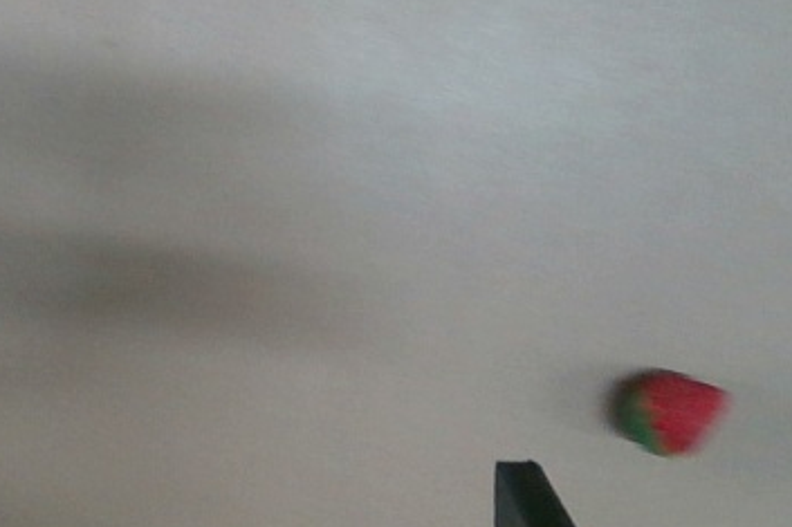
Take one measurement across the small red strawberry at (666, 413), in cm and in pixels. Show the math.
Real size ≈ 3.3 cm
Edges: (654, 451), (680, 374)
Size in the image = sqrt((680 - 654)^2 + (451 - 374)^2) = 81 px
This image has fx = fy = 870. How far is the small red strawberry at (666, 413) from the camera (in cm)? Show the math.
Distance = focal length * real size / size in the image = 870 * 3.3 / 81 = 35.4 cm
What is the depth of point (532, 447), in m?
0.36
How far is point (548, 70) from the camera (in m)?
0.35
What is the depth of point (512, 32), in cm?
34.6
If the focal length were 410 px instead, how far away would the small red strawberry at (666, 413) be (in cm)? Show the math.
Distance = focal length * real size / size in the image = 410 * 3.3 / 81 = 16.7 cm
